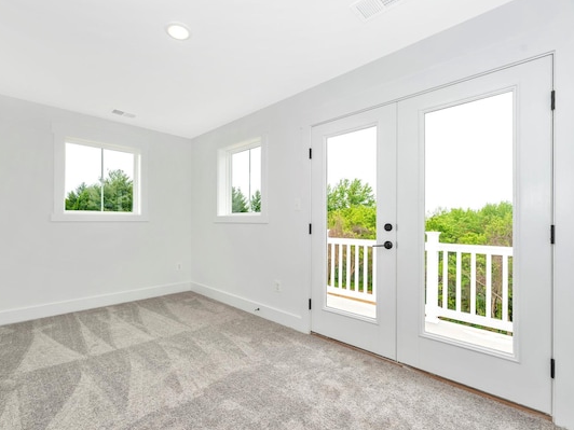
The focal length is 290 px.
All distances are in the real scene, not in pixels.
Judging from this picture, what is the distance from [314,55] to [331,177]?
1.05 meters

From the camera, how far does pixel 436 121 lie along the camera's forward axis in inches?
87.6

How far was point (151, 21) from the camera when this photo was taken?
1.95 metres

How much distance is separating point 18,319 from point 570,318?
4.70 metres

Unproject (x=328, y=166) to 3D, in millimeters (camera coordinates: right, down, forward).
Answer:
(390, -468, 2873)

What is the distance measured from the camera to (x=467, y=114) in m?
2.10

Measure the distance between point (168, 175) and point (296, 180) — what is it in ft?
7.55

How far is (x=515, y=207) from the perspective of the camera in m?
1.89

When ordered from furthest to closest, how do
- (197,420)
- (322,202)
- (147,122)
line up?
1. (147,122)
2. (322,202)
3. (197,420)

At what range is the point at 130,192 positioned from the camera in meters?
4.08

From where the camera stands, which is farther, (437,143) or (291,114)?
(291,114)

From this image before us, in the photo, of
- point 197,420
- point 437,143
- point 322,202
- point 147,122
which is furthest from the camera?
point 147,122

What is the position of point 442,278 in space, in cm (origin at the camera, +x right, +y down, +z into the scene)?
(116, 48, 229)

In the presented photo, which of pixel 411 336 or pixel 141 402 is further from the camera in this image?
pixel 411 336

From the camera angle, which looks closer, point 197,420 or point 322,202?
point 197,420

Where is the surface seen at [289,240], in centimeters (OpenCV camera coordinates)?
(2, 28, 318)

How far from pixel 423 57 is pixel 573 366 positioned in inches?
84.0

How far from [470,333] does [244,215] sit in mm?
2573

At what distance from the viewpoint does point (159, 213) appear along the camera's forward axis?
4.28m

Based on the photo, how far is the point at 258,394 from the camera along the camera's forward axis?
188cm

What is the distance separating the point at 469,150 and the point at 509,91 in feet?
1.29

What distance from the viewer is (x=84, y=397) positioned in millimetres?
1769

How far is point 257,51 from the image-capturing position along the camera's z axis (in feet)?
7.74
